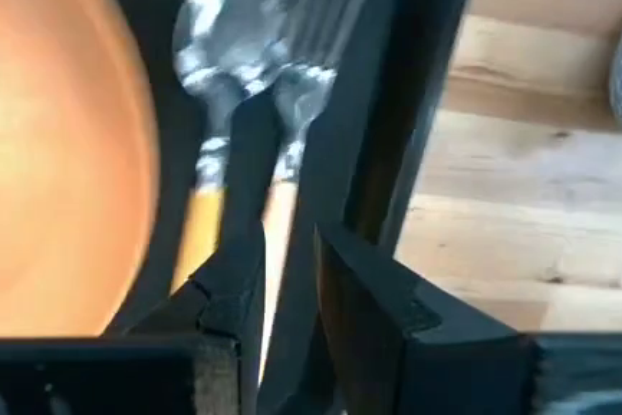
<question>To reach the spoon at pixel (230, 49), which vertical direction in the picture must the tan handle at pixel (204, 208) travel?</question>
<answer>Up.</answer>
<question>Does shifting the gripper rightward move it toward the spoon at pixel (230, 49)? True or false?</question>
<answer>False.</answer>
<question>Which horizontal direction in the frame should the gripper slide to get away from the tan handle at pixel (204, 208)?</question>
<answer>Right.</answer>
